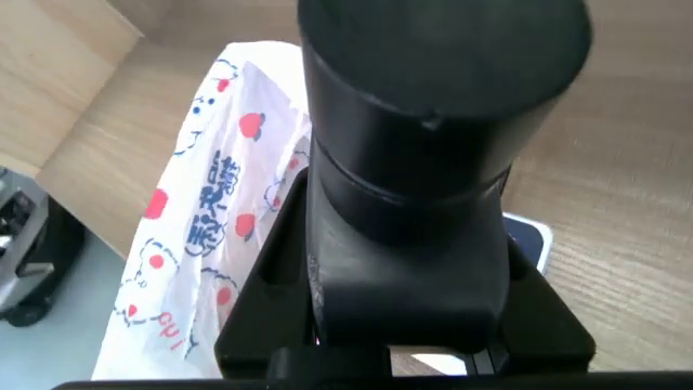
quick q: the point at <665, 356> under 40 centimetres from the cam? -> Yes.
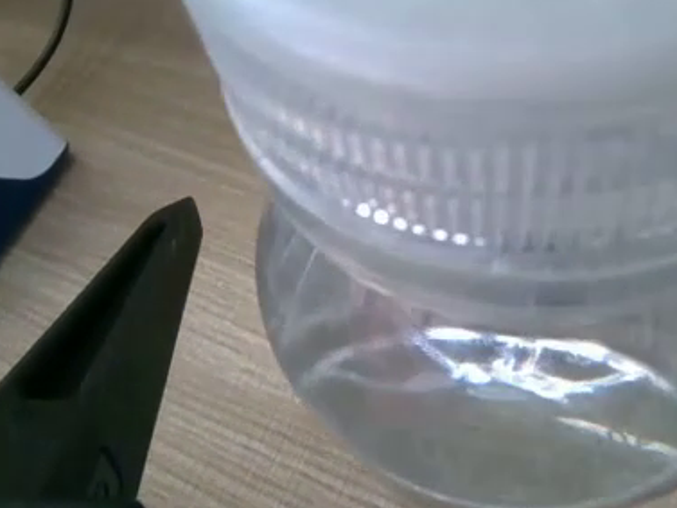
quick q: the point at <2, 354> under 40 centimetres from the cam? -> Yes.
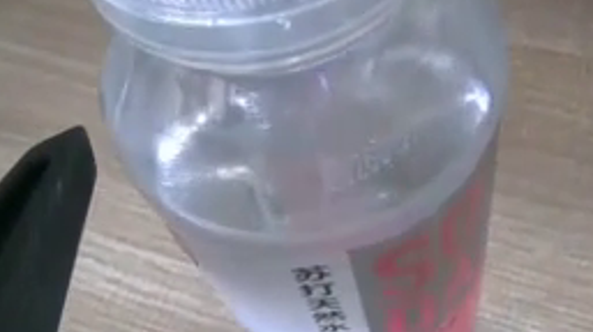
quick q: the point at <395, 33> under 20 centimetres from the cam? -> Yes.
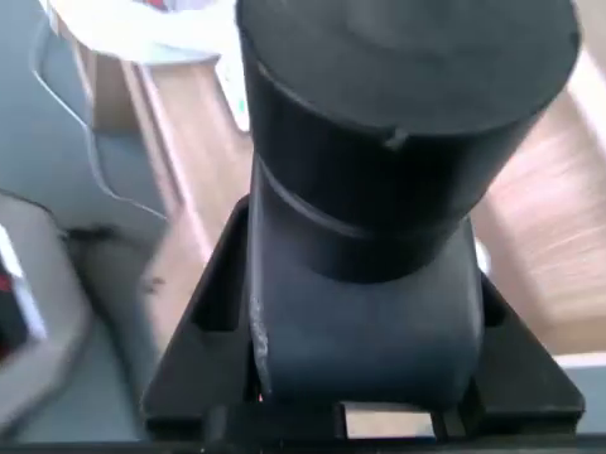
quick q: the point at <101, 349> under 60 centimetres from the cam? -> No.
